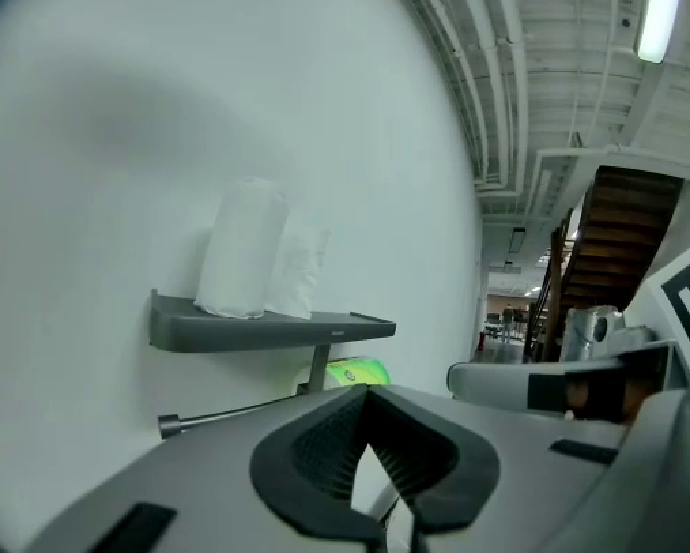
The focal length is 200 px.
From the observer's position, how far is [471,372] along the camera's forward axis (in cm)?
7.9

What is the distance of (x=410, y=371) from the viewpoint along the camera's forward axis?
0.606 metres

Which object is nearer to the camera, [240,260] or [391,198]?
[240,260]

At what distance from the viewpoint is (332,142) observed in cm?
29.4

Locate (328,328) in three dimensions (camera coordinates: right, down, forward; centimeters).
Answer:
(-1.5, 4.7, 18.2)

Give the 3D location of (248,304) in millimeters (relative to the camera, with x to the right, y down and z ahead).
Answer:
(-72, 20, 146)

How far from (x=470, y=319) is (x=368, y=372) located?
2028 mm

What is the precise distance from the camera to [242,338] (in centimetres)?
12.2

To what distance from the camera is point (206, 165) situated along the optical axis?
0.560 feet

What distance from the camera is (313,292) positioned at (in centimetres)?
21.8

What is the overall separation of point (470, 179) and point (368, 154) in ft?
5.745

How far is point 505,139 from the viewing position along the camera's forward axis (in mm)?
1254

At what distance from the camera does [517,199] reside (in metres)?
2.123

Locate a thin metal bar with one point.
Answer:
(226, 416)

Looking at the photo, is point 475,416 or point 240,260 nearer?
point 475,416

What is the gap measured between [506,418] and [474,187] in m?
2.471

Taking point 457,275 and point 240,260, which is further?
point 457,275

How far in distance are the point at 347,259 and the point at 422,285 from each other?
0.389 metres
